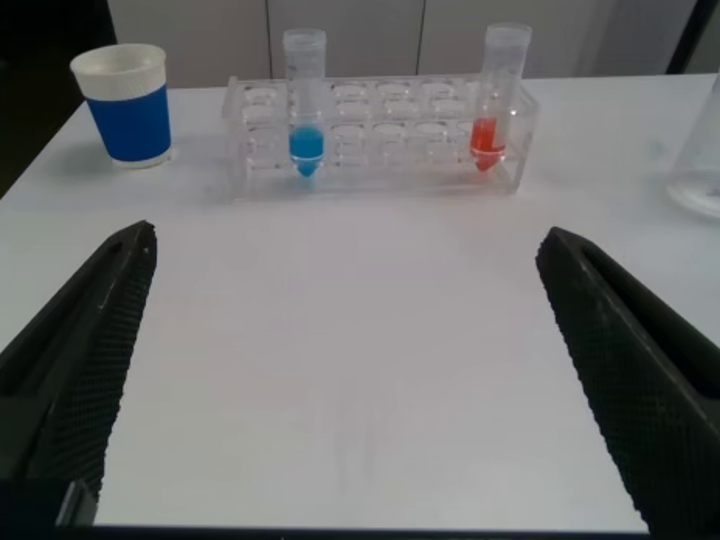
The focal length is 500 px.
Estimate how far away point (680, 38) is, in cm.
116.4
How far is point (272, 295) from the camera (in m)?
0.33
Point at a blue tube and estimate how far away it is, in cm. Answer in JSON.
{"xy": [308, 121], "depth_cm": 39.1}
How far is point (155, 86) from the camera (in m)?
0.42
